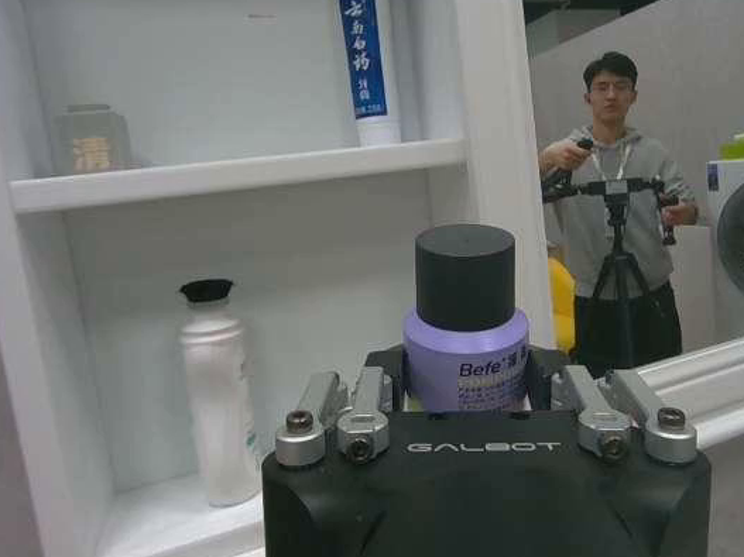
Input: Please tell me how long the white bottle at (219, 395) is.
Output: approx. 145 millimetres
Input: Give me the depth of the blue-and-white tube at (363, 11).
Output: approx. 400 millimetres
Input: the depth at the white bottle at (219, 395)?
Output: approx. 345 millimetres
